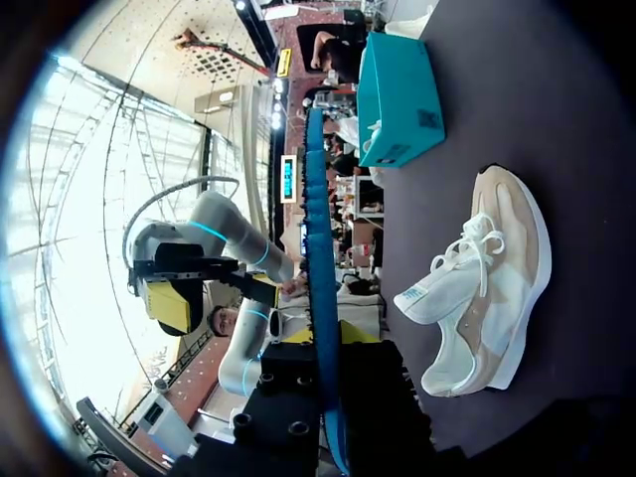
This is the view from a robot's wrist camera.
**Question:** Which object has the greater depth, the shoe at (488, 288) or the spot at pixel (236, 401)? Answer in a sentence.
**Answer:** The spot at pixel (236, 401) is the farther one.

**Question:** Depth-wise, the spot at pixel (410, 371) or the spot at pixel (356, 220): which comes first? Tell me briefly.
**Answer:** Looks like the spot at pixel (410, 371).

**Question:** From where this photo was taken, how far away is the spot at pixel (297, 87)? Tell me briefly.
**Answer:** 5.24 meters.

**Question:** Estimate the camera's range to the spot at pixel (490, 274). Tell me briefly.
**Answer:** Around 0.15 meters.

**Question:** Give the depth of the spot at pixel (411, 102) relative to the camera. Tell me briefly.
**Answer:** Around 0.33 meters.

